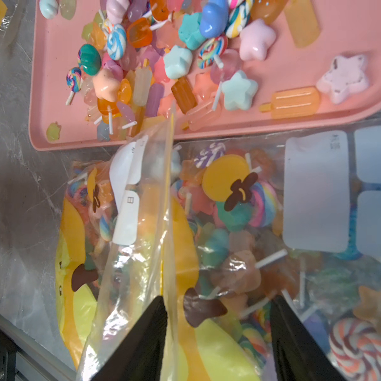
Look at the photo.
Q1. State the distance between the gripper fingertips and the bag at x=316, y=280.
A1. 60 millimetres

